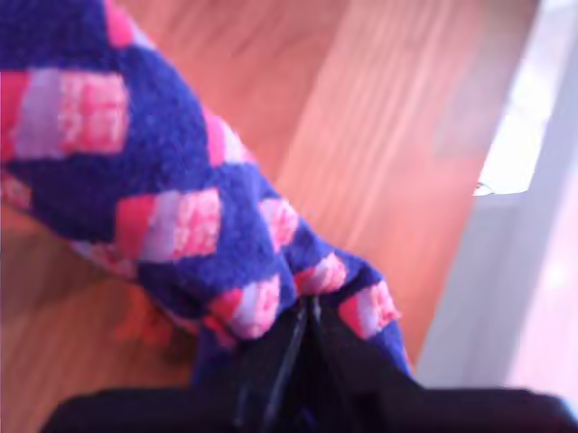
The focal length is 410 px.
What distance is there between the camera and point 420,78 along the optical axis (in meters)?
0.153

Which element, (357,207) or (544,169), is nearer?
(357,207)

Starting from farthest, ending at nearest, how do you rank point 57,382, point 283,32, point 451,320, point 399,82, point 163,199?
point 451,320
point 399,82
point 283,32
point 57,382
point 163,199

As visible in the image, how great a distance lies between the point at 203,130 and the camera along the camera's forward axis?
0.270ft

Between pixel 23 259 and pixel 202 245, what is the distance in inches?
1.95

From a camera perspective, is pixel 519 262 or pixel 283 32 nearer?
pixel 283 32

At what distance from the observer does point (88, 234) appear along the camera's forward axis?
0.078 meters

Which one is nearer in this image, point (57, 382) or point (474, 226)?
point (57, 382)

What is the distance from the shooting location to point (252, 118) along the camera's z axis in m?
0.123

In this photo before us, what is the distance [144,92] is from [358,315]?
0.264 feet

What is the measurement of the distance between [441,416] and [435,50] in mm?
140

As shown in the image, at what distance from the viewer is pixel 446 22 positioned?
0.157 metres

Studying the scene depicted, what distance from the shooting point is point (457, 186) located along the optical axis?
0.166m

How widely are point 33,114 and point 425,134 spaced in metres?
0.130

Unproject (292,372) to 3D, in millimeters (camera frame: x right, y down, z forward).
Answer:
(-1, 36, 98)

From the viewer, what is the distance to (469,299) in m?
0.173

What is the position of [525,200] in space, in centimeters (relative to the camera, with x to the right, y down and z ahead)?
(10.3, -0.9, 18.5)

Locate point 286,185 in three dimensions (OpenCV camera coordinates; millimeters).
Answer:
(-3, -12, 130)

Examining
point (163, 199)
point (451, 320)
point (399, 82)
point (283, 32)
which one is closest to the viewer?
point (163, 199)

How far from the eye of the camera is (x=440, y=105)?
15.8 cm

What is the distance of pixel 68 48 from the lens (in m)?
0.066
